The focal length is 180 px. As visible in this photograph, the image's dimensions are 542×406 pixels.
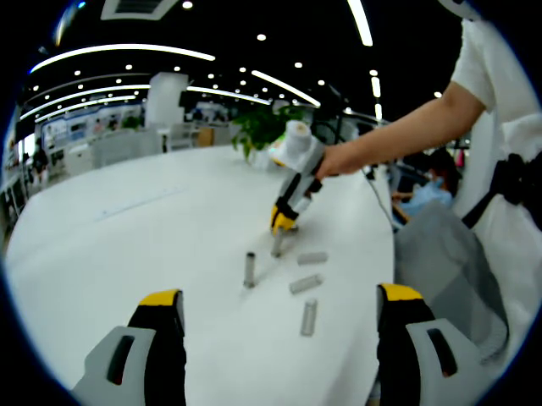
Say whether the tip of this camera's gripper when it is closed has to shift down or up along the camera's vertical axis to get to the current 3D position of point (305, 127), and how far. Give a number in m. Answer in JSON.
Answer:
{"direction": "up", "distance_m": 0.179}

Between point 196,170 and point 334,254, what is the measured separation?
60.3cm

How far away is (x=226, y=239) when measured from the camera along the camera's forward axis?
1.041ft

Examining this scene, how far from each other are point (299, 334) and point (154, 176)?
66.5cm

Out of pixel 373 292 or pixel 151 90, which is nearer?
pixel 373 292

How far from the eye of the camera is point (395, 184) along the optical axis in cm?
224.6

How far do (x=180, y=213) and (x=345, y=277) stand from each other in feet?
1.189

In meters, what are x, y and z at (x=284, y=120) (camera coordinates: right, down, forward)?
(0.034, -0.350, 0.667)

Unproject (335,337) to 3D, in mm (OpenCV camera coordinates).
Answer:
(72, 160, 167)

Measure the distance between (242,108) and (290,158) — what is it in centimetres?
605.4

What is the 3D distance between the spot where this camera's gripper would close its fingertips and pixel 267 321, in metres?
0.106

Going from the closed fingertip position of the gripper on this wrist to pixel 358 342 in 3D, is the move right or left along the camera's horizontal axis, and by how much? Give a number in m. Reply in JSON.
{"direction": "right", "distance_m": 0.099}

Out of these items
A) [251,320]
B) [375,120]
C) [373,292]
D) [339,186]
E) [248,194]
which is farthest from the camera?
[375,120]

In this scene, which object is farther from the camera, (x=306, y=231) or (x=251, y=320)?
(x=306, y=231)

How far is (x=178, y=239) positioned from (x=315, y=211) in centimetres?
34.4

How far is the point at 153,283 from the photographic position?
0.630 ft

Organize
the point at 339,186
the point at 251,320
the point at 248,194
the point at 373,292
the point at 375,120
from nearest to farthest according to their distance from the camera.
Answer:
1. the point at 251,320
2. the point at 373,292
3. the point at 248,194
4. the point at 339,186
5. the point at 375,120

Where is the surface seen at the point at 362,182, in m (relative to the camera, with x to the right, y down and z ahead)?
(0.465, -0.135, 0.895)

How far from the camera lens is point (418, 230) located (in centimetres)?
32.6

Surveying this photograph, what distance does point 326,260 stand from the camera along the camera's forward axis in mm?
303

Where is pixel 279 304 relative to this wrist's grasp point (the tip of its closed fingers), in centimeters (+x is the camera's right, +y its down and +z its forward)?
(0.0, 6.9, 9.6)

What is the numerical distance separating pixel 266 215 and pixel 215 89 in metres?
6.382

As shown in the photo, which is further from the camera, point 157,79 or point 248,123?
point 157,79

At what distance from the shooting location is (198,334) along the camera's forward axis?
0.491 feet

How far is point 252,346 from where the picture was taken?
0.151 m

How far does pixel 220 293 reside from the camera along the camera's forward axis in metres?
0.211

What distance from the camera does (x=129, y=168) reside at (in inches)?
23.81
